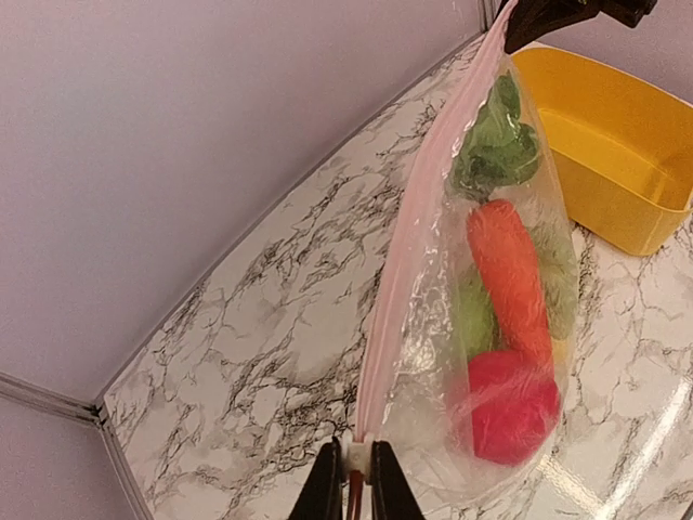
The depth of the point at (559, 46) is 60.3 centimeters.
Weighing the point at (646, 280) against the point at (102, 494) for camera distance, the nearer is the point at (646, 280).
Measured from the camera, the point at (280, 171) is 59.1 centimeters away.
